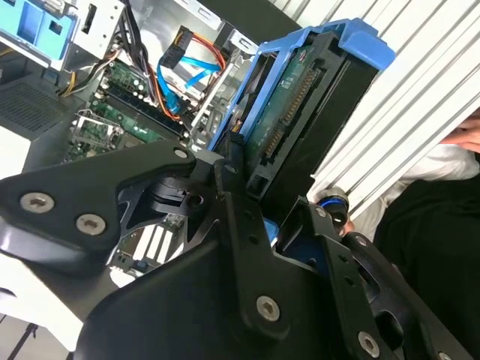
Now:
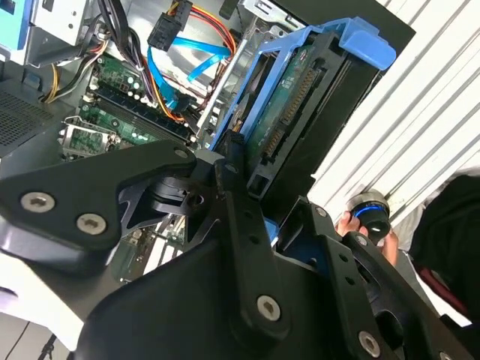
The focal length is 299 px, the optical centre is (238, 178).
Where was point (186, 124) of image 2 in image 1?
[181, 122]
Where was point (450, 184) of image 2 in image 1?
[409, 187]
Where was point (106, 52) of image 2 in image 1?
[117, 58]
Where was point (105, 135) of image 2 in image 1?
[110, 127]
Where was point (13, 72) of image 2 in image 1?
[34, 68]
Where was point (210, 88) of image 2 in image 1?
[203, 94]
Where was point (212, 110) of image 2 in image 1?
[204, 112]
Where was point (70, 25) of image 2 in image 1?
[100, 45]
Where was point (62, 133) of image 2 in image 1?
[74, 123]
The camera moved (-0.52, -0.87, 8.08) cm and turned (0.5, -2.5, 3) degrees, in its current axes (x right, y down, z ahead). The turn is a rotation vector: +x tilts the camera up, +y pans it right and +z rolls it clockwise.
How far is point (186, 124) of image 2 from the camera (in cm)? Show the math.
Same point in image 1: (181, 122)
Lens distortion: small
With the camera's turn undone = (181, 122) rotated by (-0.5, 2.5, -3) degrees = (192, 128)
Disparity in x = 192 - 186 = 6 px, too small to triangulate
Depth by eye ~ 40.5 cm
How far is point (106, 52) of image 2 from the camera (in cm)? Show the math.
Same point in image 1: (117, 58)
Lens distortion: small
With the camera's turn undone = (117, 58) rotated by (-0.5, 2.5, -3) degrees = (126, 69)
Disparity in x = 126 - 106 = 20 px
Pixels from centre = 126 - 238 = -112 px
Depth = (focal length * move right - pixels from centre * move ahead) / disparity = (299 * (-0.52) - (-112) * 8.08) / 20 = (-155.48 - (-904.96)) / 20 = 749.48 / 20 = 37.5 cm
